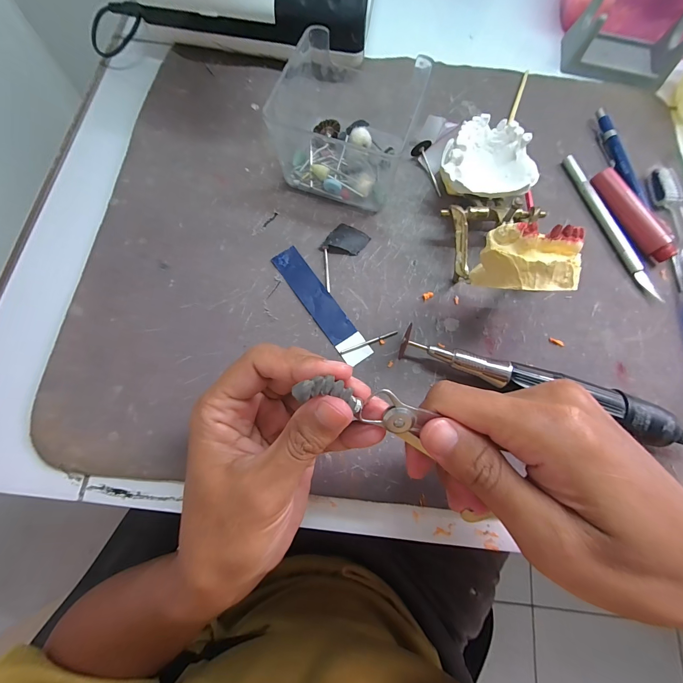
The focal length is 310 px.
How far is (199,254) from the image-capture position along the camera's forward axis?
0.242 meters

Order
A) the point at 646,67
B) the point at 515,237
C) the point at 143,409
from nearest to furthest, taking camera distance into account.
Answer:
the point at 515,237
the point at 143,409
the point at 646,67

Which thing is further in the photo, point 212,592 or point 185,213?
point 185,213

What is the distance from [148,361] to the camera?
21.6cm

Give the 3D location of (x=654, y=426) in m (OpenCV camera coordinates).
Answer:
(0.189, 0.051, 0.189)

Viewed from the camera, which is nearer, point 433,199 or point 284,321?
point 284,321

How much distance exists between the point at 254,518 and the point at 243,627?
13.40 inches

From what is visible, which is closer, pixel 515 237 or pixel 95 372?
pixel 515 237

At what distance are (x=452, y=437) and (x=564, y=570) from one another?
0.179 feet

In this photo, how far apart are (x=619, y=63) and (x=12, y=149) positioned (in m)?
0.683

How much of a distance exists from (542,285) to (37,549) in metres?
0.706

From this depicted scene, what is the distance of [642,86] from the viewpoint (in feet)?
1.009

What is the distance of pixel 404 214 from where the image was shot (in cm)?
25.7

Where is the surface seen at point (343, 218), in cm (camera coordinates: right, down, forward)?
(0.1, -9.9, 25.4)

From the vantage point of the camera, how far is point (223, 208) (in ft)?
0.832

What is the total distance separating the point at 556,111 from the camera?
0.963 feet

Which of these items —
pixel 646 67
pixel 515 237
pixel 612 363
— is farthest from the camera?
pixel 646 67

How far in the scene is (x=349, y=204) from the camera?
25.6 centimetres

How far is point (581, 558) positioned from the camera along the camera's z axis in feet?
0.347

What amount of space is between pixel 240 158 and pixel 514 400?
10.81 inches

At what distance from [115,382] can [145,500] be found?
0.079m

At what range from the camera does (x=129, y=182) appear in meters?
0.251

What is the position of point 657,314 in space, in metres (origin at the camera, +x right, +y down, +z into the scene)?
(0.243, -0.021, 0.241)
